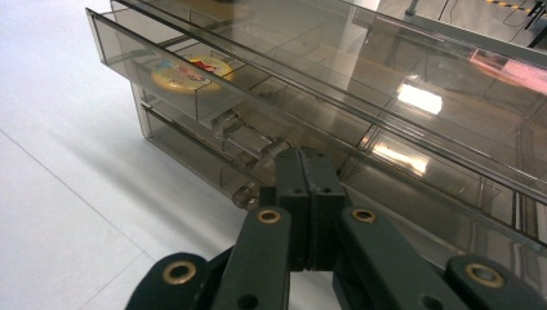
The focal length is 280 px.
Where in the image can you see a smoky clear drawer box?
(388, 123)

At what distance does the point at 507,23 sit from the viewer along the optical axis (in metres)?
2.39

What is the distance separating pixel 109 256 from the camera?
15.8 centimetres

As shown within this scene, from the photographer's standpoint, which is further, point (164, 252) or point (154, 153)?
point (154, 153)

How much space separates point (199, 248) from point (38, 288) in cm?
8.1

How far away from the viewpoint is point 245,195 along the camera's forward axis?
0.557 ft

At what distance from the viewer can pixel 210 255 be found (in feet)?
0.54

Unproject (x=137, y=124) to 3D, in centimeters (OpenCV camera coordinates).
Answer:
(-11.4, -2.5, 23.6)

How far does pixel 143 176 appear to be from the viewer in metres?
0.20

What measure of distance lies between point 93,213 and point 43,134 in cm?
9.2

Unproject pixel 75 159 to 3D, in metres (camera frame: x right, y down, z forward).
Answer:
(-0.143, 0.004, 0.202)

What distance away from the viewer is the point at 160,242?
167 millimetres

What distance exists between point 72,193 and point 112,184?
0.02 metres

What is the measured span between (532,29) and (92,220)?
130.85 inches

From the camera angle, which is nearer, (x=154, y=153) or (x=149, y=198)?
(x=149, y=198)

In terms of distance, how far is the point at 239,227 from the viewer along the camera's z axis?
7.10 inches

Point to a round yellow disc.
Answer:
(188, 72)

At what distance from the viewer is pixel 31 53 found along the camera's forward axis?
11.46 inches

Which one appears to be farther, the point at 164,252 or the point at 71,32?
the point at 71,32
